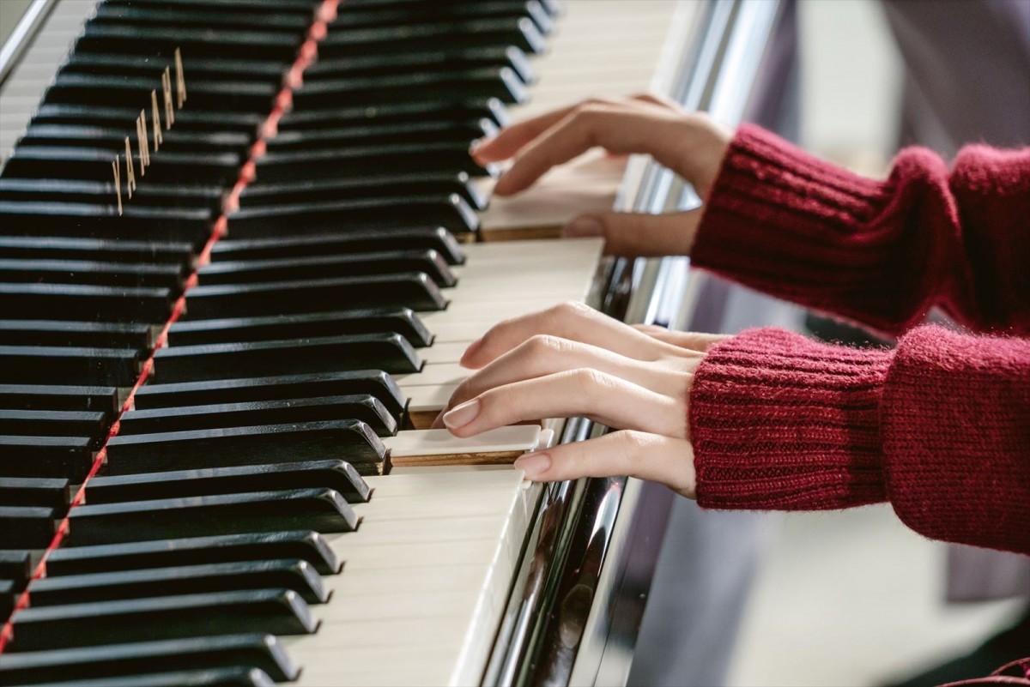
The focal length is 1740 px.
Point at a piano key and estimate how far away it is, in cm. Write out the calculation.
Position in the image: (160, 620)
Opposite edges: (15, 629), (308, 611)
Size in the image = √((308 − 15)² + (629 − 611)²) = 294 px
True size ≈ 9.2 cm
Distance = focal length × true size ÷ size in the image = 1740 × 9.2 ÷ 294 = 54.4 cm
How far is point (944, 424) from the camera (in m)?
0.610
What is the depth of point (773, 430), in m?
0.620
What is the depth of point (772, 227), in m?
0.761
